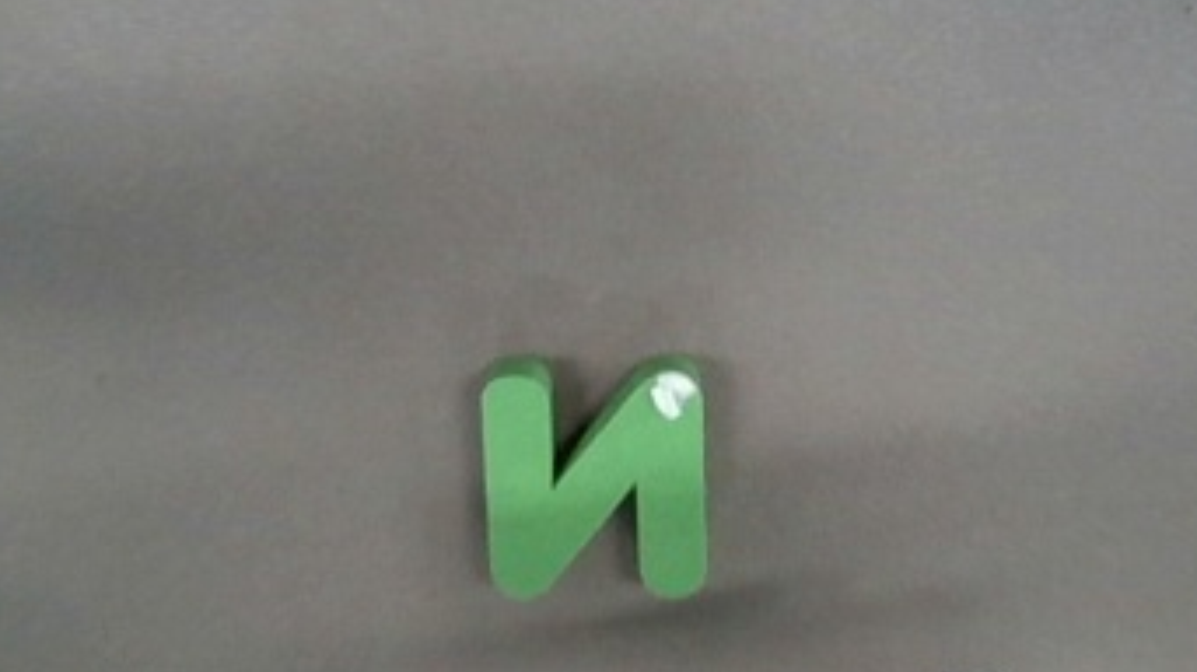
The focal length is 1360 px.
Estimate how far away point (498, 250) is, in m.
0.185
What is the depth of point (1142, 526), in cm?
18.7
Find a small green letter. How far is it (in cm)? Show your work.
Location: (638, 453)
Opposite edges: (485, 481), (706, 477)
Size in pixels = sqrt((706 - 485)^2 + (481 - 477)^2) = 221 px
True size ≈ 3.0 cm
Depth = focal length * true size / size in pixels = 1360 * 3.0 / 221 = 18.5 cm
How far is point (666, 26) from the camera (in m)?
0.179
